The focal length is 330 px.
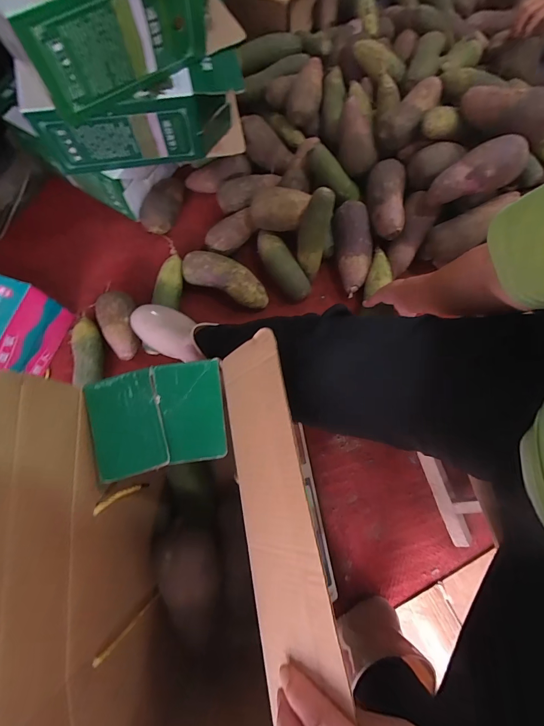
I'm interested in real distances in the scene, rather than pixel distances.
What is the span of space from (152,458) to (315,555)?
0.551 ft

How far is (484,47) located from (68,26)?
93.3 cm

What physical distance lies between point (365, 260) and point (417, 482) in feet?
1.503

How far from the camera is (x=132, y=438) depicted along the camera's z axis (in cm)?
30.7

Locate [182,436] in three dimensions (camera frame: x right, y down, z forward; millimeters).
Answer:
(-84, 69, 308)

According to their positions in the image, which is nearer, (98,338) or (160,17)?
(160,17)

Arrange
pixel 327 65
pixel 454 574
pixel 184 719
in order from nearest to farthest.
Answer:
1. pixel 184 719
2. pixel 454 574
3. pixel 327 65

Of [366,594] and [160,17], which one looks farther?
[366,594]

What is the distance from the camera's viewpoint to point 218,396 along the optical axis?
31.5cm

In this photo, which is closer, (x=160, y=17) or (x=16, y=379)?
(x=16, y=379)

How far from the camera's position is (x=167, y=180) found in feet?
2.512

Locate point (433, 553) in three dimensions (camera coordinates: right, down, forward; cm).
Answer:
(29.6, 34.9, 60.4)

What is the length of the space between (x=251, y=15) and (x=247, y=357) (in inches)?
37.52

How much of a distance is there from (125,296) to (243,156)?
1.325 feet

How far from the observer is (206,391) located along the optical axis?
0.315 meters

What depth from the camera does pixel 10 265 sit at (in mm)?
739

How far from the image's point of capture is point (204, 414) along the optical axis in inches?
12.35

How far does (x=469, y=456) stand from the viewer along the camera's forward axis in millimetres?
340

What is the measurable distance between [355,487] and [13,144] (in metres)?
1.060

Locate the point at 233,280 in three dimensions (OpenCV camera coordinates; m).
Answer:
(-0.079, -0.170, 0.680)

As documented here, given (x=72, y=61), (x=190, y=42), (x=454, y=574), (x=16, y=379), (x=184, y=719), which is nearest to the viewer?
(x=16, y=379)

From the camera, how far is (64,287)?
29.44 inches

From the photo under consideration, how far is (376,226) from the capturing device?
0.681 meters
